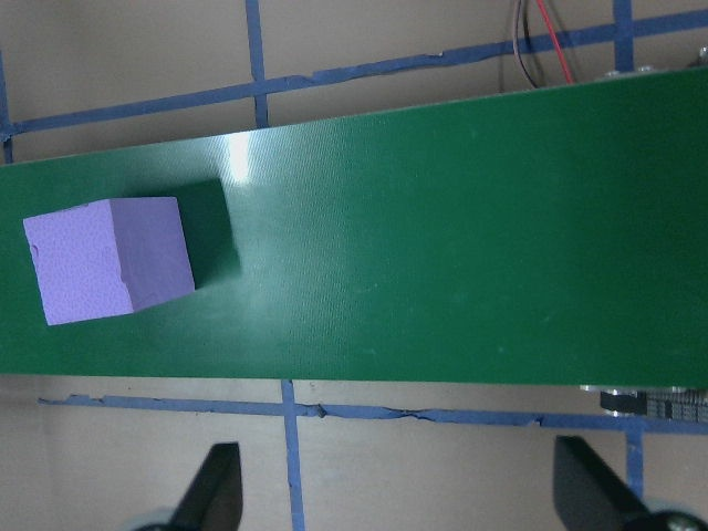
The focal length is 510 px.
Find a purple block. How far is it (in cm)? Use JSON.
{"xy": [108, 257], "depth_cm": 26.7}
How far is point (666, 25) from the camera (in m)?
0.292
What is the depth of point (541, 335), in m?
0.262
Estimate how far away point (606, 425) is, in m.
0.327
